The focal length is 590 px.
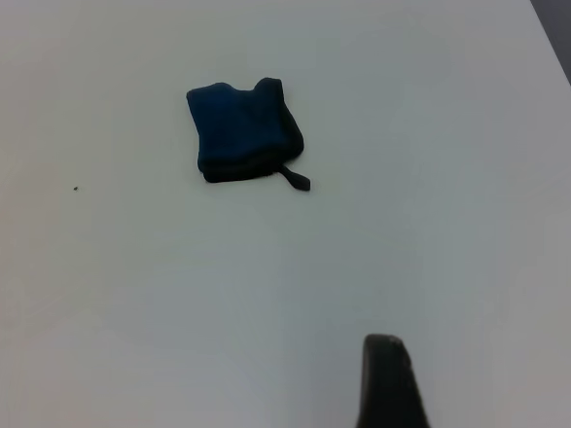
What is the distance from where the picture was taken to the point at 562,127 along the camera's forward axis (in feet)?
1.951

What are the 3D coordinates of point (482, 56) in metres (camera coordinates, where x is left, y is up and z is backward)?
(-0.213, 0.170, -0.650)

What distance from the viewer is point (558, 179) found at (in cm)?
56.2

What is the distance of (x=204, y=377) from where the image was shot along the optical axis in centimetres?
47.2

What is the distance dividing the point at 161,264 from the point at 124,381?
106 mm

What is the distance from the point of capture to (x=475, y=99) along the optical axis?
618mm

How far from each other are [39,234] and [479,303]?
39.6cm

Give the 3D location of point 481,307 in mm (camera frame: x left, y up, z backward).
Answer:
(-161, -78, -496)

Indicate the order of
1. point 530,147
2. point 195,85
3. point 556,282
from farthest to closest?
point 195,85
point 530,147
point 556,282

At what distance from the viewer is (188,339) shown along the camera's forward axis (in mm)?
490

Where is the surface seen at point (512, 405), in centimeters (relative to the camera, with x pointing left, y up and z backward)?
(-17.1, -14.4, -45.4)

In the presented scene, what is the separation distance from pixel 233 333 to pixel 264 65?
1.022 ft

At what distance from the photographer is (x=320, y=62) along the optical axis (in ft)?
2.150

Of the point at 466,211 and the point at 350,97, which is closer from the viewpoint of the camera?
the point at 466,211

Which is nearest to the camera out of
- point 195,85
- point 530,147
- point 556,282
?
point 556,282

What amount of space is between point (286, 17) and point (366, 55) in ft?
0.366

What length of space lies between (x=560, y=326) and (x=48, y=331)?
0.421m

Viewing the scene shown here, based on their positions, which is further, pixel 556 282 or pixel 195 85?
pixel 195 85

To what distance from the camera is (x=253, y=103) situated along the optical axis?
1.991ft

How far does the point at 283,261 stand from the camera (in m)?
0.525

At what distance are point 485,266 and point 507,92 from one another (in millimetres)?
208

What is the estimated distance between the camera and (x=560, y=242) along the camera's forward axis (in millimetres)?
526

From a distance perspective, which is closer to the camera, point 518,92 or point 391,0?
point 518,92
